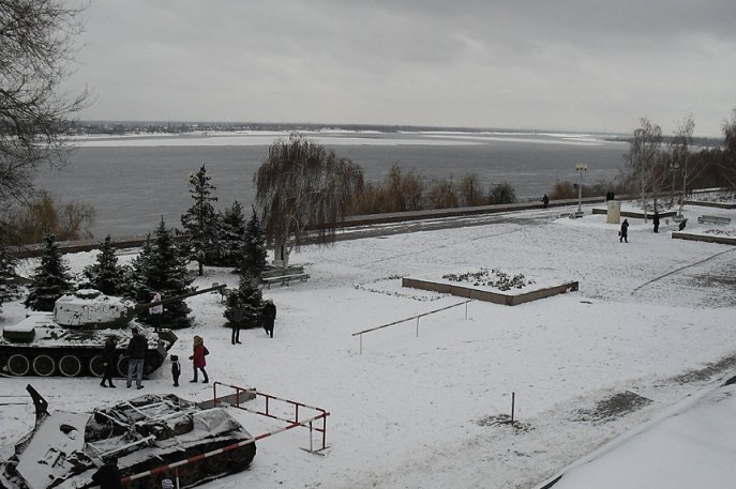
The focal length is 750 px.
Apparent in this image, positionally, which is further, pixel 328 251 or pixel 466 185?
pixel 466 185

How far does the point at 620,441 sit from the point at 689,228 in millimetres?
36187

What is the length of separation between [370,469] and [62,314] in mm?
8402

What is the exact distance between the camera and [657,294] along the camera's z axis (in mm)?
26960

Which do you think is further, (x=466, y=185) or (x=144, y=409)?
(x=466, y=185)

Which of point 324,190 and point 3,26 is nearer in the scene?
point 3,26

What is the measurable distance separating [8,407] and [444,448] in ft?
26.5

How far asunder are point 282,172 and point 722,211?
40.9 m

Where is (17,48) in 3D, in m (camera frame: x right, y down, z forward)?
(-4.89, -2.73, 10.42)

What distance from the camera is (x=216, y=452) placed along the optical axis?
1132 cm

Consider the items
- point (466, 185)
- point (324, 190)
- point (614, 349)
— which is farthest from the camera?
point (466, 185)

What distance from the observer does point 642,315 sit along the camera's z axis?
2344 cm

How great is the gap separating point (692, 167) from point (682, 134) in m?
9.83

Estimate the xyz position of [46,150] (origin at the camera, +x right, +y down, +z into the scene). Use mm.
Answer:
(-4907, -1439, 11388)

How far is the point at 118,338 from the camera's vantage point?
16.1m

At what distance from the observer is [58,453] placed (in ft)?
33.8

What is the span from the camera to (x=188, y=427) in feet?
37.9

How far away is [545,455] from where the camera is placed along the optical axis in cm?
1296

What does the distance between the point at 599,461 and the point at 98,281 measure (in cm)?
1677

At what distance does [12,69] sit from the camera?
1047 cm

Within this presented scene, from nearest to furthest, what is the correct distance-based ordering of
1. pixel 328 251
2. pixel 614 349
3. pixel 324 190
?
pixel 614 349, pixel 324 190, pixel 328 251

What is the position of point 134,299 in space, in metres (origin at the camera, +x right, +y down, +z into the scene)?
(-6.89, 1.61, 22.01)

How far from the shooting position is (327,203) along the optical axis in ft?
96.3
